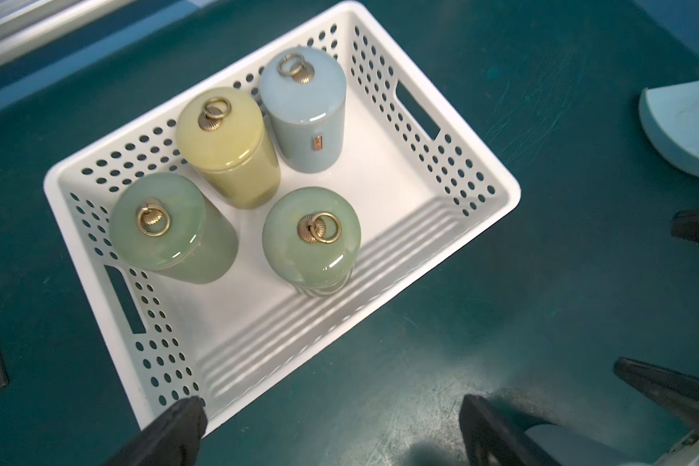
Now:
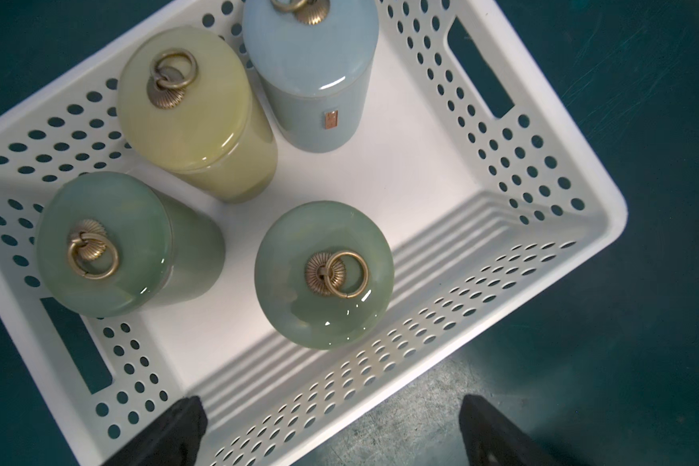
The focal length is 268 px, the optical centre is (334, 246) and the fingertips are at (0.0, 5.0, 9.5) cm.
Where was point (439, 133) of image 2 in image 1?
[400, 157]
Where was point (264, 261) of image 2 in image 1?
[268, 228]
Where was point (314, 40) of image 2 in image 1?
[305, 91]
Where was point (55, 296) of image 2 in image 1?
[118, 258]
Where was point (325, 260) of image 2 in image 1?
[311, 218]
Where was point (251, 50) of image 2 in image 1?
[265, 99]
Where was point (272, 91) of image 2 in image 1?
[278, 127]
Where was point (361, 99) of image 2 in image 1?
[339, 132]
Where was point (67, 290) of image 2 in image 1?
[131, 245]
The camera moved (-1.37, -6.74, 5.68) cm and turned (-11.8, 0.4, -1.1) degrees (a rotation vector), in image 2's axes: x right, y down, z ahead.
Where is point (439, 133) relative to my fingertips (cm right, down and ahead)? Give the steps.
In image 1: (400, 157)
Lens distortion: small
Without the rotation = (400, 157) rotated by (11.8, -0.4, 1.1) degrees = (407, 92)
Parallax in y = 92 - 133 = -41 px
Pixels from centre = 92 - 246 = -154 px
Depth = (focal length * move down - pixels from centre * move ahead) / parallax = (268 * (-6.74) - (-154) * 5.68) / (-41) = (-1806.32 - (-874.72)) / (-41) = -931.6 / (-41) = 22.7 cm
Right of the camera ~ 9.0 cm
Down from the camera ~ -9.1 cm
From the fingertips = (right, down, depth) - fingertips = (9.0, -9.1, 22.7) - (0.0, 5.0, 9.5) = (9.0, -14.1, 13.2) cm
Would the fingertips close on that exact spot? no
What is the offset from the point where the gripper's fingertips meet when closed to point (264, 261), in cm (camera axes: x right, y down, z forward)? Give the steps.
In image 1: (268, 228)
Lens distortion: small
Without the rotation = (268, 228) rotated by (11.8, -0.4, 1.1) degrees = (264, 170)
Parallax in y = 170 - 261 = -91 px
Pixels from centre = 170 - 246 = -76 px
Depth = (focal length * move down - pixels from centre * move ahead) / parallax = (268 * (-6.74) - (-76) * 5.68) / (-91) = (-1806.32 - (-431.68)) / (-91) = -1374.64 / (-91) = 15.1 cm
Right of the camera = (x - centre x) * depth / focal length = (264 - 334) * 15.1 / 268 = -3.9 cm
Down from the camera = (y - centre y) * depth / focal length = (261 - 246) * 15.1 / 268 = 0.8 cm
From the fingertips = (right, down, depth) - fingertips = (-3.9, 0.8, 15.1) - (0.0, 5.0, 9.5) = (-3.9, -4.2, 5.6) cm
Would the fingertips close on that exact spot? no
